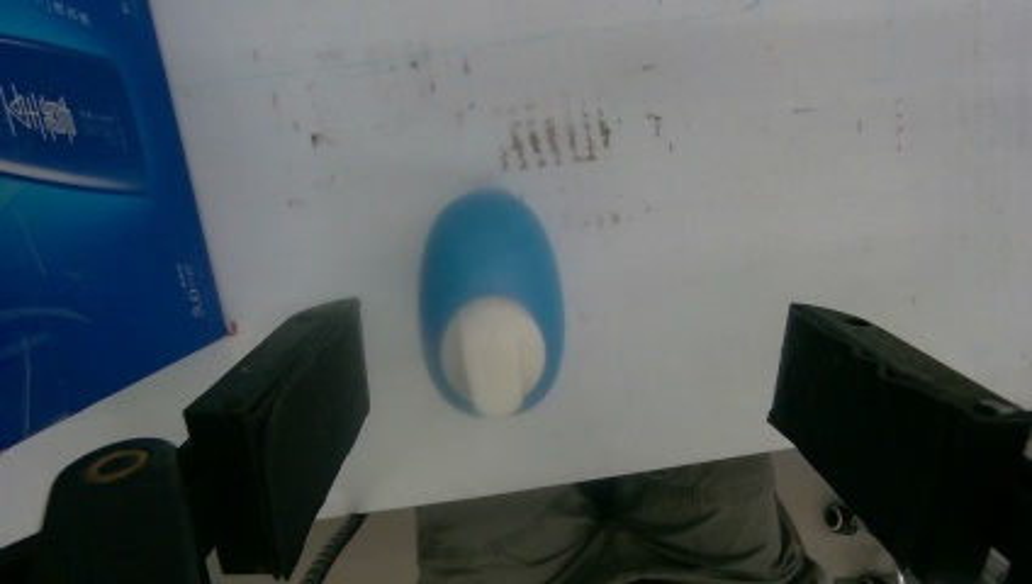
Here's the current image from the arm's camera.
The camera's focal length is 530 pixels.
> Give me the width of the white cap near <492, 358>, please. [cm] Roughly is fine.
about 3 cm
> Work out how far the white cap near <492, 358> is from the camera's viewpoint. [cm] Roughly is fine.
about 16 cm
